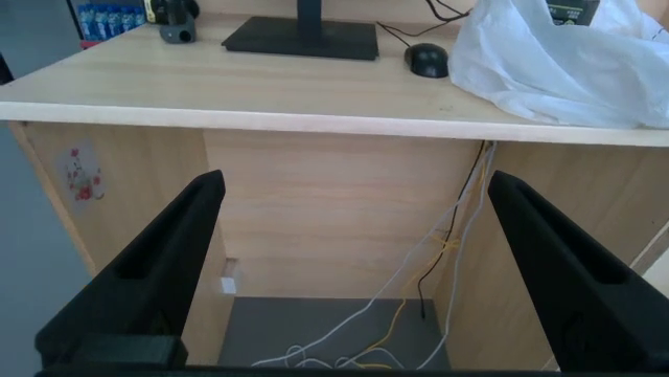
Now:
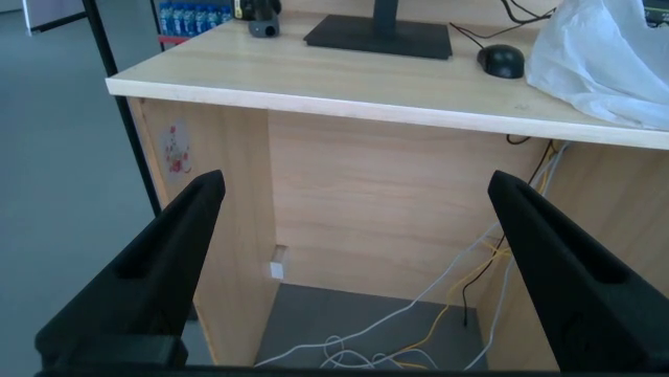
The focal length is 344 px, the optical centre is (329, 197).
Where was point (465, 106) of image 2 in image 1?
[389, 111]
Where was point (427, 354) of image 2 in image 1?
[389, 352]
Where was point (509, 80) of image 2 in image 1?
[434, 79]
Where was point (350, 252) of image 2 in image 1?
[304, 259]
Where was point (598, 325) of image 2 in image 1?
on the gripper
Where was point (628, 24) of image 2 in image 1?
[536, 22]
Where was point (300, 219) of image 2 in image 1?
[248, 230]
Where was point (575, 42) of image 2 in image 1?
[492, 40]
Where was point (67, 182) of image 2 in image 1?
out of view
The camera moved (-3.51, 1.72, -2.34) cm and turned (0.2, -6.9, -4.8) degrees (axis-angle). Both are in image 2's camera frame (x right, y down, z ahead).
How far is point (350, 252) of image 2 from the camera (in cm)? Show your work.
Same point in image 1: (304, 259)
Lens distortion: small
Without the rotation = (304, 259) rotated by (-0.2, 6.9, 4.8) degrees = (340, 260)
Shift in x = 340 − 350 = -10 px
Pixels from centre = 340 − 329 = 11 px
Depth = (focal length × move right − pixels from centre × move ahead) / shift = (344 × (-3.51) − 11 × (-2.34)) / (-10) = (-1207.44 − (-25.74)) / (-10) = -1181.7 / (-10) = 118.2 cm
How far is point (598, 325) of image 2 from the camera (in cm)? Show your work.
Same point in image 1: it moves with the camera, so can't triangulate
Estimated depth ≈ 7.6 cm
